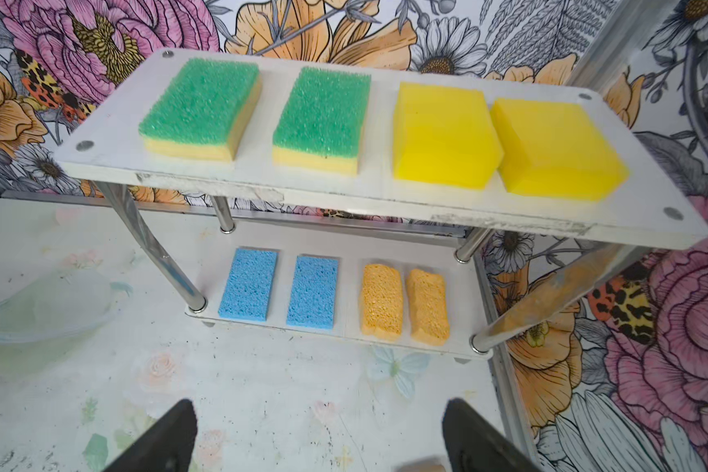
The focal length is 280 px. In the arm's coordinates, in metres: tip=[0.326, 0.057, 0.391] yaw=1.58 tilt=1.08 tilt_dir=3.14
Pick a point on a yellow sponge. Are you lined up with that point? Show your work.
Yellow sponge: at (561, 160)
Where the gripper would land, going straight down: (310, 452)
Gap right in the image ≈ 0.172 m
Gap up in the image ≈ 0.149 m
Image right, in the arm's axes = (cos(yaw), sin(yaw)) = (cos(1.58), sin(1.58)) = (-0.009, 1.000)
Image up, in the arm's axes = (-sin(yaw), cos(yaw)) = (-1.000, -0.009)
Move = gap right × image right + gap up × image up = 0.172 × (-0.009, 1.000) + 0.149 × (-1.000, -0.009) = (-0.151, 0.171) m
New position = tip + move = (0.326, 0.057) + (-0.151, 0.171) = (0.175, 0.228) m
Length of the move = √((-0.151)² + 0.171²) = 0.228 m
Lined up (within 0.02 m)? 0.228 ≥ 0.02, so no
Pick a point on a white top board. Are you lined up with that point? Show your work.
White top board: at (629, 218)
Where the gripper would land, going straight down: (310, 452)
Gap right in the image ≈ 0.231 m
Gap up in the image ≈ 0.124 m
Image right, in the arm's axes = (cos(yaw), sin(yaw)) = (cos(1.58), sin(1.58)) = (-0.009, 1.000)
Image up, in the arm's axes = (-sin(yaw), cos(yaw)) = (-1.000, -0.009)
Move = gap right × image right + gap up × image up = 0.231 × (-0.009, 1.000) + 0.124 × (-1.000, -0.009) = (-0.126, 0.230) m
New position = tip + move = (0.326, 0.057) + (-0.126, 0.230) = (0.200, 0.287) m
Length of the move = √((-0.126)² + 0.230²) = 0.262 m
Lined up (within 0.02 m)? 0.262 ≥ 0.02, so no
